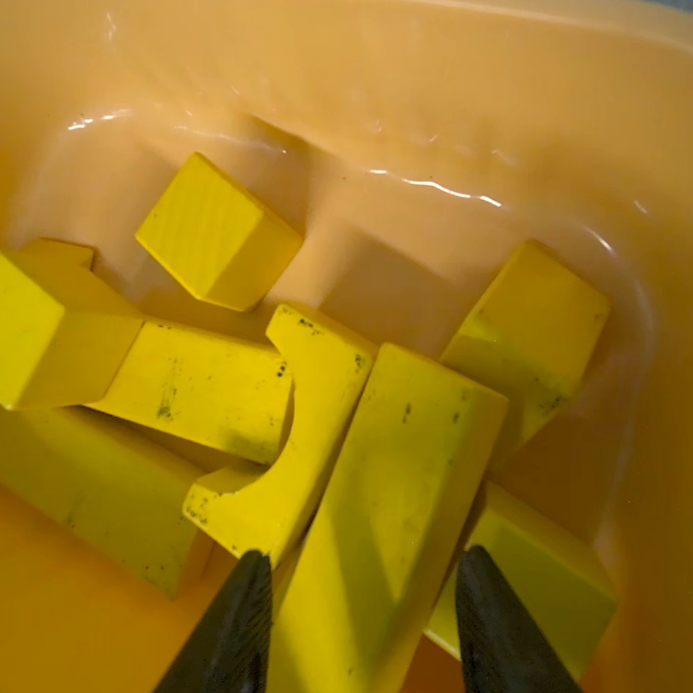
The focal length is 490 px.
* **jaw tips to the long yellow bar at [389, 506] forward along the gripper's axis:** 1.3 cm.
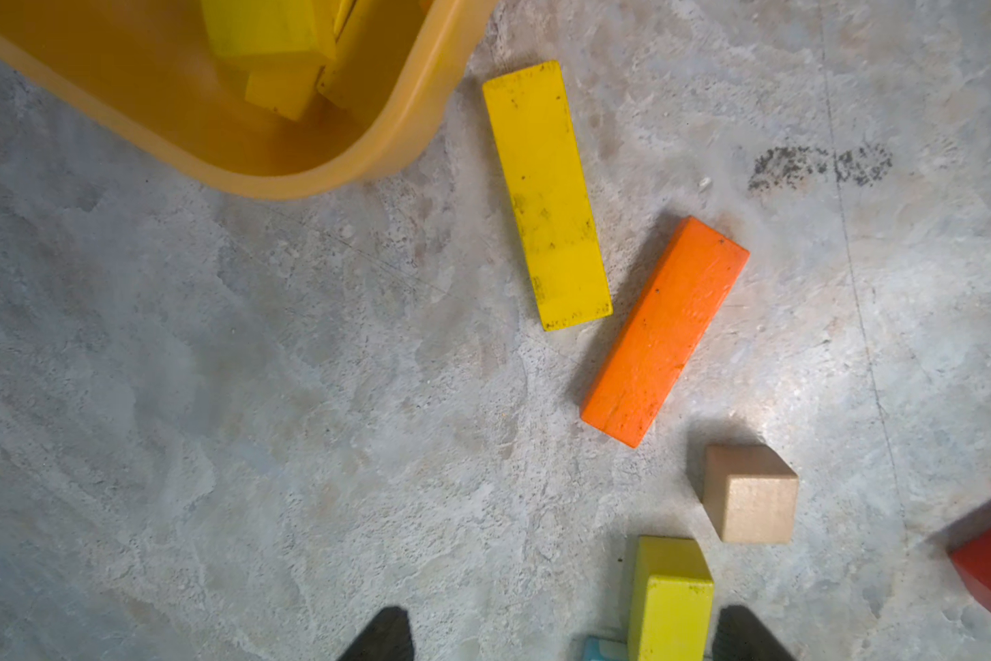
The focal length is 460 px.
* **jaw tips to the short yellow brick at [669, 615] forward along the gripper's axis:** 6.8 cm.
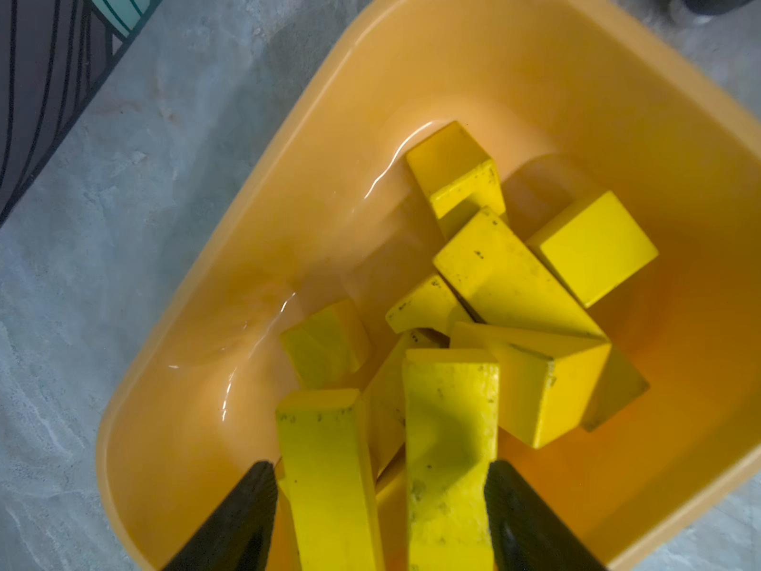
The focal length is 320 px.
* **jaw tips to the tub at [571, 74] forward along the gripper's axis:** 6.8 cm.
